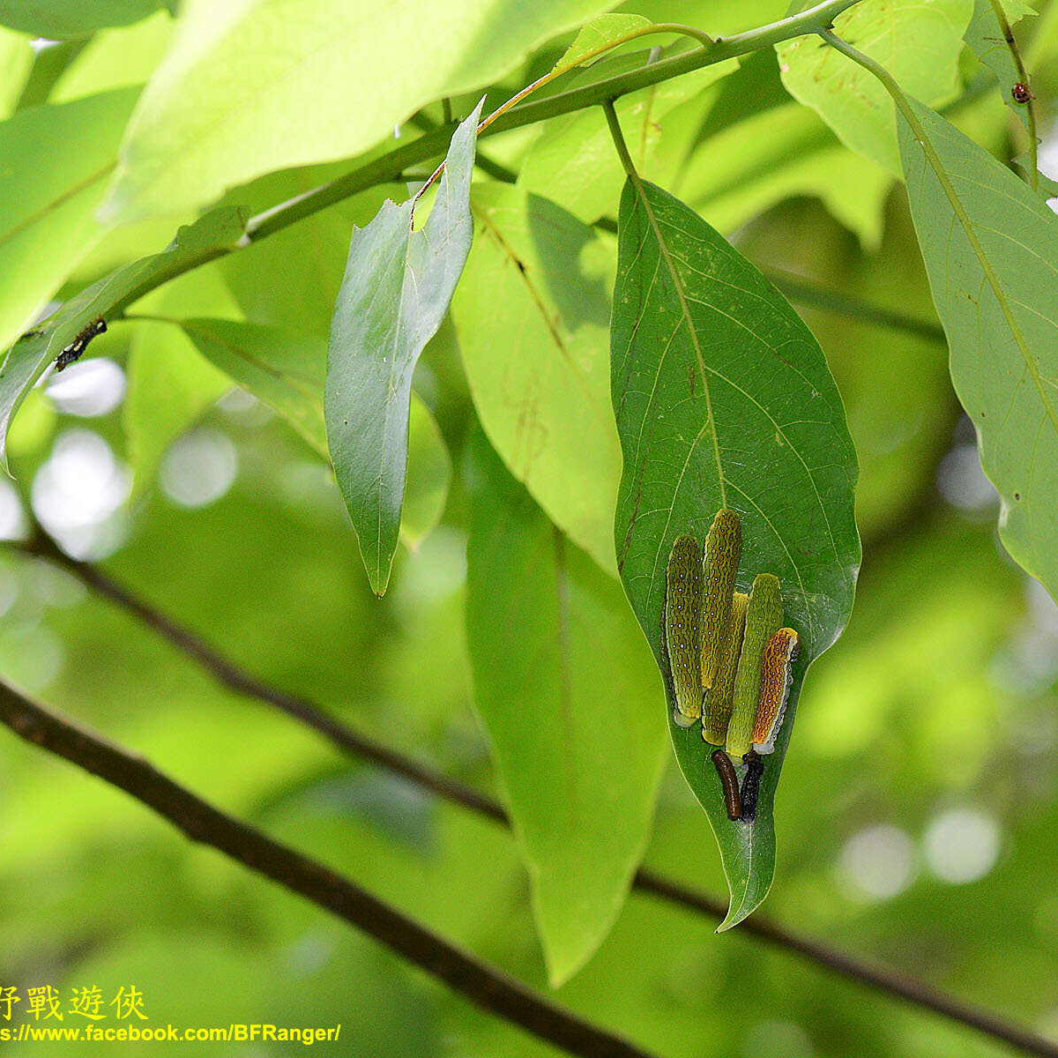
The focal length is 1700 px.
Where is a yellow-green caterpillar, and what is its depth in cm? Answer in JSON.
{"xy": [684, 627], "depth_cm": 27.9}
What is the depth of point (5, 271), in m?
0.304
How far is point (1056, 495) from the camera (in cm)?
25.9
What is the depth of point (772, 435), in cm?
28.1
